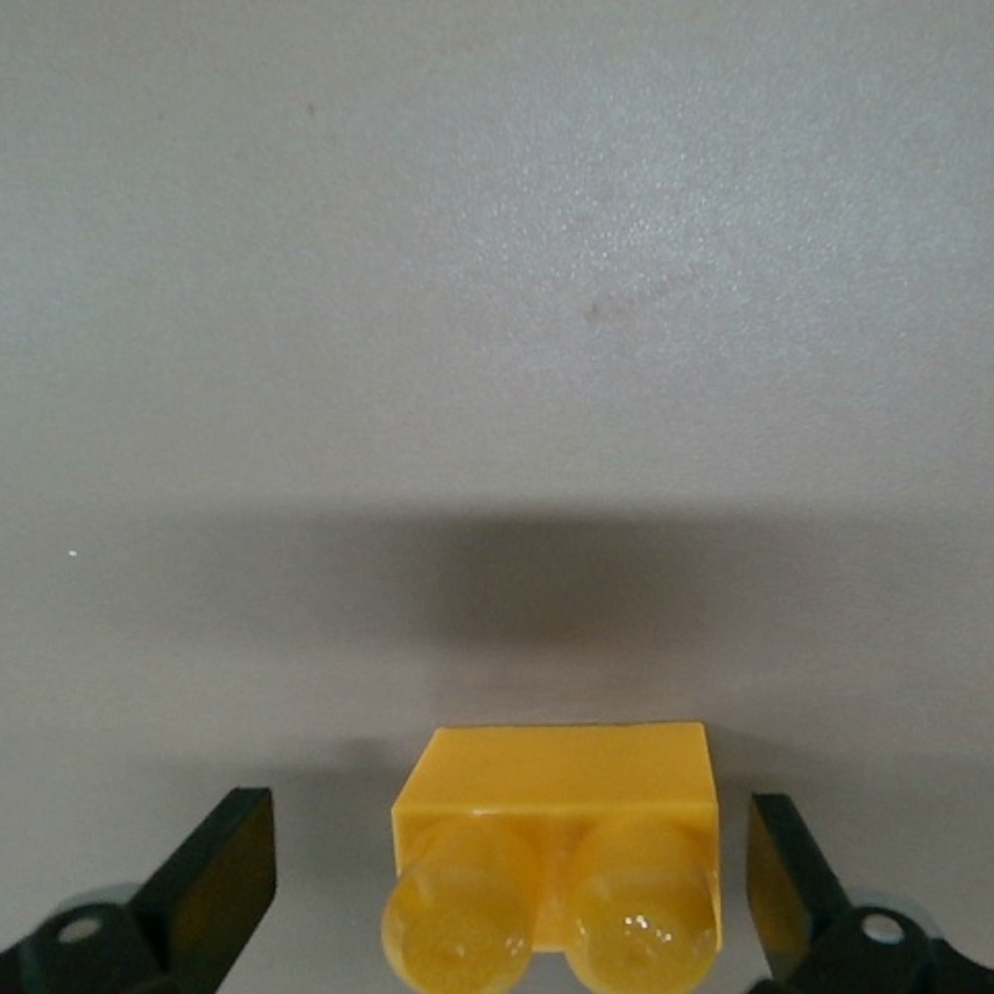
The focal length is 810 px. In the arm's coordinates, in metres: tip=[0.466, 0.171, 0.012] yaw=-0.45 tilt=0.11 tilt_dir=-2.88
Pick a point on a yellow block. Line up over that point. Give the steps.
Yellow block: at (560, 850)
Going straight down, the gripper lands at: (515, 809)
Offset right in the image ≈ 0.011 m
Offset up in the image ≈ 0.001 m
Image right, in the arm's axes = (cos(yaw), sin(yaw)) = (cos(-0.45), sin(-0.45)) = (0.900, -0.435)
Image up, in the arm's axes = (-sin(yaw), cos(yaw)) = (0.435, 0.900)
Move = offset right × image right + offset up × image up = 0.011 × (0.900, -0.435) + 0.001 × (0.435, 0.900) = (0.010, -0.004) m
Target = tip + move = (0.466, 0.171) + (0.010, -0.004) = (0.476, 0.167) m
Length of the move = √(0.010² + (-0.004)²) = 0.011 m
Lined up before moving (within 0.02 m)? 0.011 < 0.02, so yes
